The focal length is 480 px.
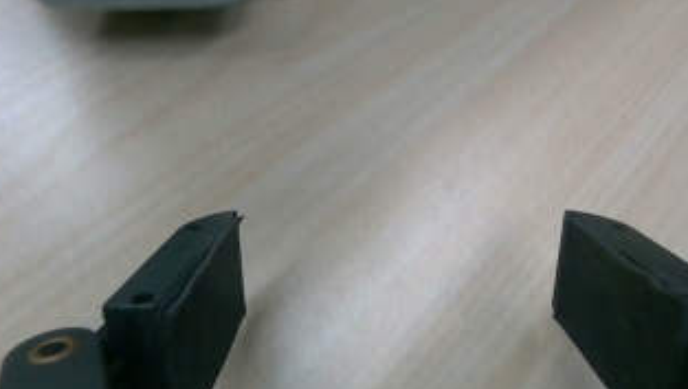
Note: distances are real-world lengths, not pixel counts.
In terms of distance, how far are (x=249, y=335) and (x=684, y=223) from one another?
0.393 ft

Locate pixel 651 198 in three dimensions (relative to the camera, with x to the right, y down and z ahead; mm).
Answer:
(87, 1, 131)

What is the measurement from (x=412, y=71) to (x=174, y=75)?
0.079 meters

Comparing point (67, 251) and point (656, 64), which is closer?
point (67, 251)

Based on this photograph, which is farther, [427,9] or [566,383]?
[427,9]

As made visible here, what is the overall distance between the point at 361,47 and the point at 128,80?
0.256 ft

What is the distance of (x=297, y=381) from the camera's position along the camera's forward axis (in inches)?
4.15

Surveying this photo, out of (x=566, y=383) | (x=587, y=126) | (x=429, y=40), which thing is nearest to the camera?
(x=566, y=383)

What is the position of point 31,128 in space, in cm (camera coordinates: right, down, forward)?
(-9.4, -2.0, 14.7)

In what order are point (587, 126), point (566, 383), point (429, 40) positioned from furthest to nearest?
point (429, 40) > point (587, 126) > point (566, 383)

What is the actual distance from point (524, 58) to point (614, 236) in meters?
0.102

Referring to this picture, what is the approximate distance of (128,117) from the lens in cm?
15.0

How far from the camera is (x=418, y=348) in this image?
0.109m

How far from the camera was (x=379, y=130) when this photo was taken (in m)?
0.146

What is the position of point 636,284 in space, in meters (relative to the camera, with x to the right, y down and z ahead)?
(0.044, 0.013, 0.069)

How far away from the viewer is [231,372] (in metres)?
0.107

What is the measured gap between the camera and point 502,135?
14.5cm

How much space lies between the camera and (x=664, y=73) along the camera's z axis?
0.525 ft

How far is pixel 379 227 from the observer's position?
0.417ft

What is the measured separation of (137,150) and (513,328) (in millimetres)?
115

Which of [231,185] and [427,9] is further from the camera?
[427,9]

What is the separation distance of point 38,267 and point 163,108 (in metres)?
0.058

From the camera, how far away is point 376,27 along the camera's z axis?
173 mm
